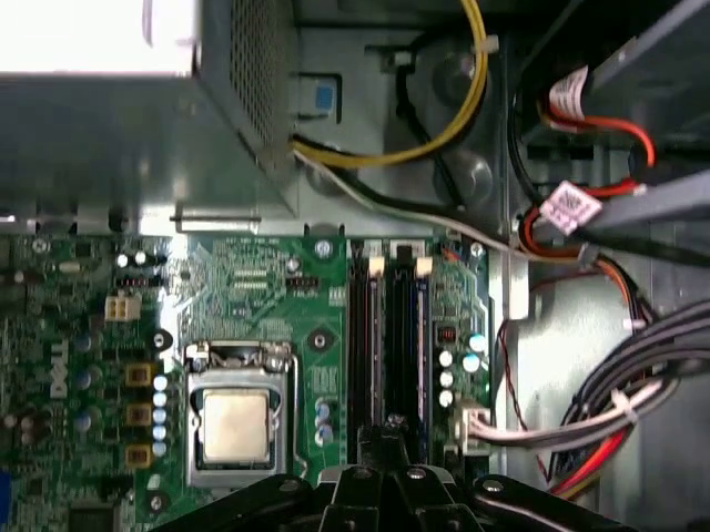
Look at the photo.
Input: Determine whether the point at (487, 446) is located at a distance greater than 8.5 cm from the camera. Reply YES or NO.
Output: YES
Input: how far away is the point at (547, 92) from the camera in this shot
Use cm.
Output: About 16.9 cm
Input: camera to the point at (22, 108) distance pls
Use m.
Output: About 0.082 m
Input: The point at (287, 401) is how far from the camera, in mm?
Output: About 204 mm
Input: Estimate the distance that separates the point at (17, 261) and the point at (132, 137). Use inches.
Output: About 6.1 in
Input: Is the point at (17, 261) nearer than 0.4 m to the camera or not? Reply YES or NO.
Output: YES
